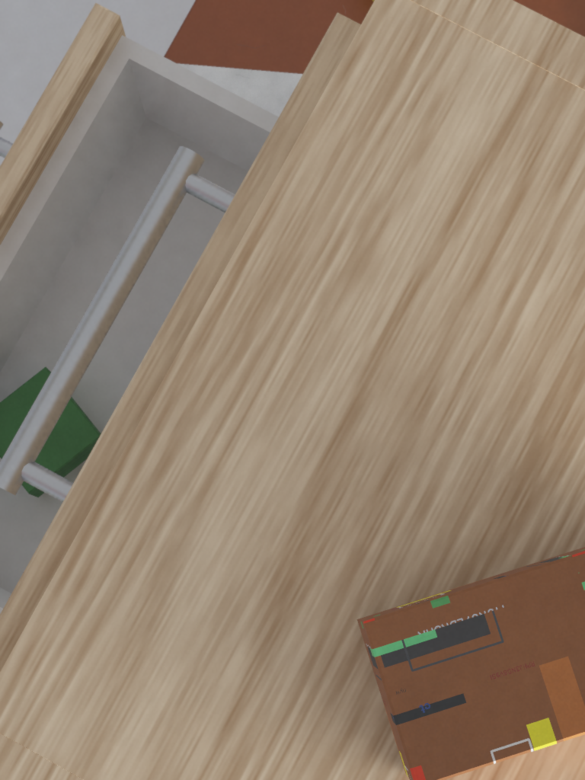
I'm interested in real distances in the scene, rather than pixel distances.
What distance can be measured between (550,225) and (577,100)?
44 millimetres

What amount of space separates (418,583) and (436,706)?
0.053 metres

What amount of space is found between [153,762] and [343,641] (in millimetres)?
70

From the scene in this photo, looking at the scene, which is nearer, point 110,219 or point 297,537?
point 297,537

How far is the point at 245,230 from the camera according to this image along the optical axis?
0.506 m

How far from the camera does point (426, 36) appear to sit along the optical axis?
0.497 metres

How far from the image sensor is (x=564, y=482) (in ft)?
1.564

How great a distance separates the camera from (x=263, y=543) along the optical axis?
0.474 meters

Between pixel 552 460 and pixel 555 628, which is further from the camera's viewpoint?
pixel 552 460

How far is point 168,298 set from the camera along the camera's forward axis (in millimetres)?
733

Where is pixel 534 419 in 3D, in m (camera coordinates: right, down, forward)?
(0.078, 0.009, 0.479)

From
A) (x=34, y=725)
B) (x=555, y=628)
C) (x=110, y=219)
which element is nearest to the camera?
(x=555, y=628)

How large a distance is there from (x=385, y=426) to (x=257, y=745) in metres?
0.108

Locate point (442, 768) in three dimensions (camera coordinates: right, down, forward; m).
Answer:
(0.043, 0.108, 0.426)

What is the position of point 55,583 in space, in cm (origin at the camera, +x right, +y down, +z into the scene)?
(-7.5, 6.1, 47.2)

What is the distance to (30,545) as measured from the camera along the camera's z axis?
0.716 metres

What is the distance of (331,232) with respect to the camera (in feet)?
1.599

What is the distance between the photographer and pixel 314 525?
1.557 ft

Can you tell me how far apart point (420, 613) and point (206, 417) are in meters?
0.098

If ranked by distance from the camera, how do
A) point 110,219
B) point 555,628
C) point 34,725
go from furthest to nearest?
point 110,219 > point 34,725 > point 555,628

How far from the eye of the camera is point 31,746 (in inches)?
18.30

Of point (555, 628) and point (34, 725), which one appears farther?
point (34, 725)

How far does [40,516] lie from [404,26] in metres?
0.327
